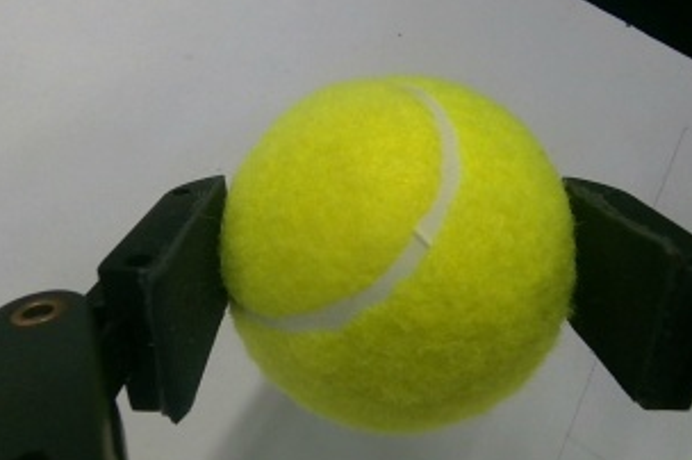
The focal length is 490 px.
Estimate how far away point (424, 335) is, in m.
0.08
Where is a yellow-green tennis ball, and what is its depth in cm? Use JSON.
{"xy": [397, 228], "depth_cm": 7.8}
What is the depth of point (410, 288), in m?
0.08
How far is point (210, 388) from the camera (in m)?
0.15
